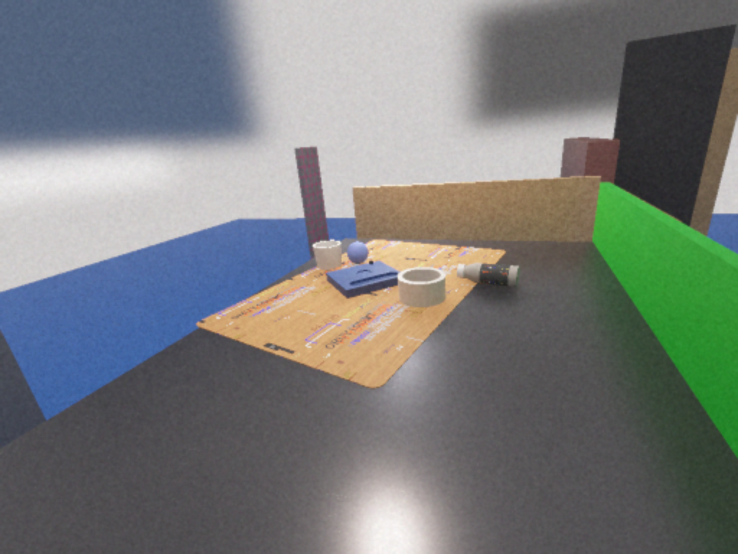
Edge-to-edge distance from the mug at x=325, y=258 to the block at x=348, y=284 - 6.9cm
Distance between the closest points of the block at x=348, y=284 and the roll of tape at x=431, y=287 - 3.9cm
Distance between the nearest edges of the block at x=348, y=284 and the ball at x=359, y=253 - 4.2cm
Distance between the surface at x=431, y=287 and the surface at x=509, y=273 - 17.2cm
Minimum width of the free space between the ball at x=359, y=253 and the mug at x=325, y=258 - 1.4cm
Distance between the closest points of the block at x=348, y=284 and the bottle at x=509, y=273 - 10.9cm
